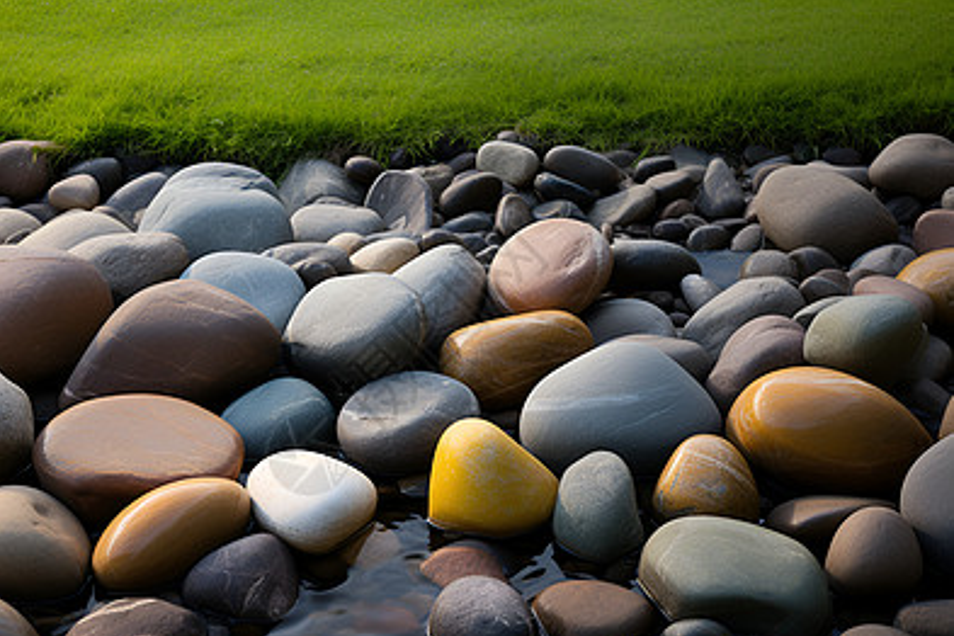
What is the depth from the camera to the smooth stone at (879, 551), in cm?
299.4
